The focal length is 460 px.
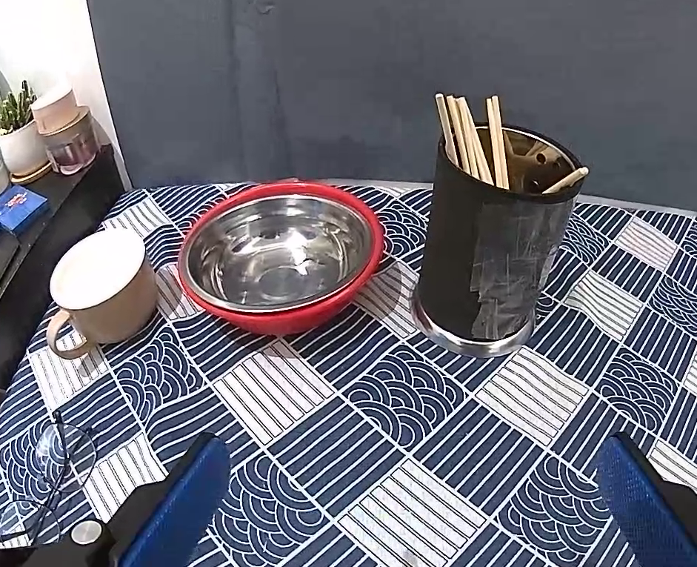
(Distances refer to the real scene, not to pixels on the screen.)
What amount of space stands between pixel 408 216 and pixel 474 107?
0.475 ft

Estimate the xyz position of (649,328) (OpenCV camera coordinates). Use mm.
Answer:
(300, 43, 385)

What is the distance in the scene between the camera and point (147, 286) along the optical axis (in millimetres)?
381

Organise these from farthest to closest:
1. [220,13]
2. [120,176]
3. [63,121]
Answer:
[120,176], [63,121], [220,13]

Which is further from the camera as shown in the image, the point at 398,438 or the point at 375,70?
the point at 375,70

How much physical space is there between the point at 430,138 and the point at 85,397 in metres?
0.445

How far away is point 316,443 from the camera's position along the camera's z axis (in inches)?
12.56

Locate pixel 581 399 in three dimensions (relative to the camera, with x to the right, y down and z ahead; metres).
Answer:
(0.192, 0.096, 0.334)

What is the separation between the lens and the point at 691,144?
447 mm

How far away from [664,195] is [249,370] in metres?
0.566

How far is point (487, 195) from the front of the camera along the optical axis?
0.895ft

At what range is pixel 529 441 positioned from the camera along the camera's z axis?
1.022 ft

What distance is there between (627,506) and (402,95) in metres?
0.459

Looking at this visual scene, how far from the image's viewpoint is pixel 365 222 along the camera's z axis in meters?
0.409

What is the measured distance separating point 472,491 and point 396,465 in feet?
0.190

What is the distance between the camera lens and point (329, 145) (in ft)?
1.696

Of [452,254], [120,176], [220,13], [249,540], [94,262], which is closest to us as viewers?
[249,540]

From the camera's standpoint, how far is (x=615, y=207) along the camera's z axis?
52.6 cm

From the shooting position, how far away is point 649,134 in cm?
45.1

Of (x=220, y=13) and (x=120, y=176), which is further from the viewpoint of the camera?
(x=120, y=176)

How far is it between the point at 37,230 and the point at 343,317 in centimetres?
34.5

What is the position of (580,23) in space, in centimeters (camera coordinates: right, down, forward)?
(22.9, -27.7, 37.4)

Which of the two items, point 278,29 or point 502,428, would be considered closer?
point 502,428
